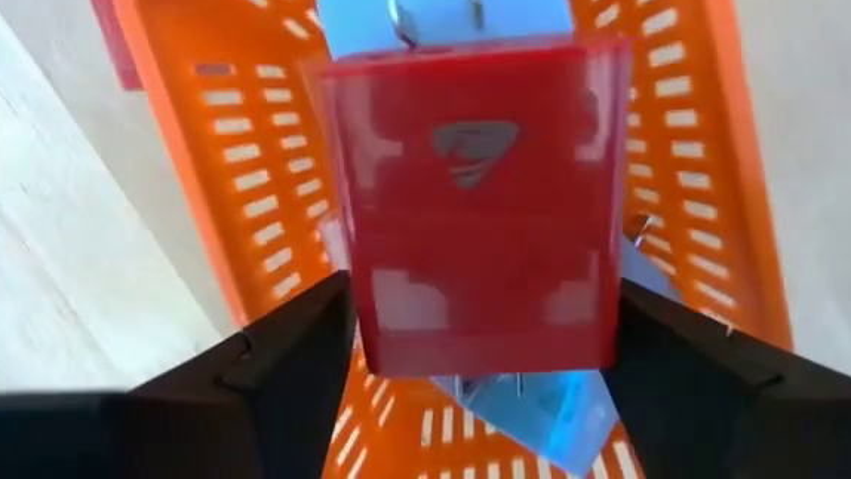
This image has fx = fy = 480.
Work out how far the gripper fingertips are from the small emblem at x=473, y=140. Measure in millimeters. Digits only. 48
